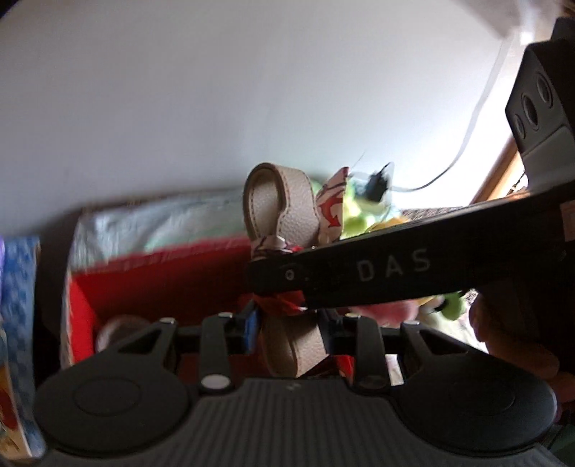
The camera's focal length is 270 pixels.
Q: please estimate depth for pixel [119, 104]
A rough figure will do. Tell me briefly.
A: The depth is 345mm.
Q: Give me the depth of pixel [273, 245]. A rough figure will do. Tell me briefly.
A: It's roughly 132mm from the lens.
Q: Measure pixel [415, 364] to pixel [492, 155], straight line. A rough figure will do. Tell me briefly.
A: 1448mm or so.
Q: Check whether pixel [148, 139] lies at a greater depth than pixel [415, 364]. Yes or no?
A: Yes
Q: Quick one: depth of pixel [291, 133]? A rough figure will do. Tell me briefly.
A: Somewhere near 562mm.
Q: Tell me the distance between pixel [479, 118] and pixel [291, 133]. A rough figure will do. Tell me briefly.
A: Roughly 797mm in a straight line.
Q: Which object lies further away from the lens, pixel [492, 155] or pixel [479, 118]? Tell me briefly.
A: My answer is pixel [492, 155].
